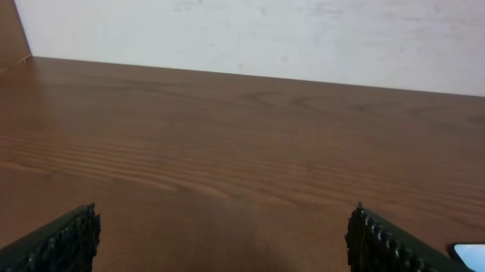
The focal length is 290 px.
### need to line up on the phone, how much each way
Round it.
right by 23cm, down by 15cm

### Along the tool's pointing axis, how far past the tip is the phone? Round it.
roughly 11cm

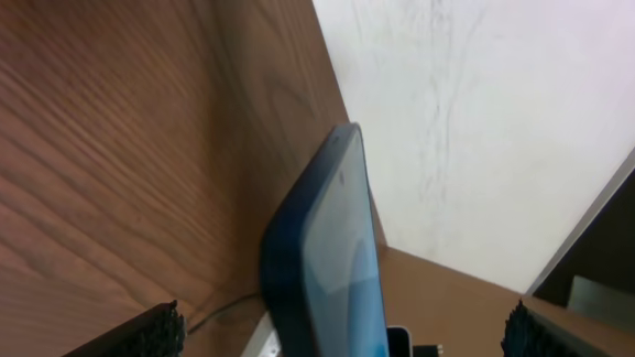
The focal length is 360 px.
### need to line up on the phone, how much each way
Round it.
left by 0cm, up by 3cm

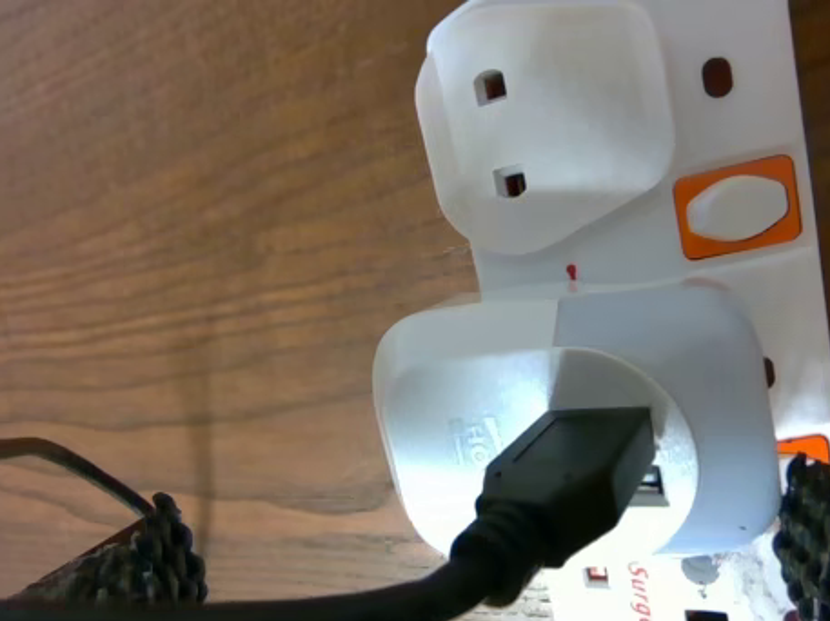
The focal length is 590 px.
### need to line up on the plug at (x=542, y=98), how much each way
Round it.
right by 1cm, up by 6cm

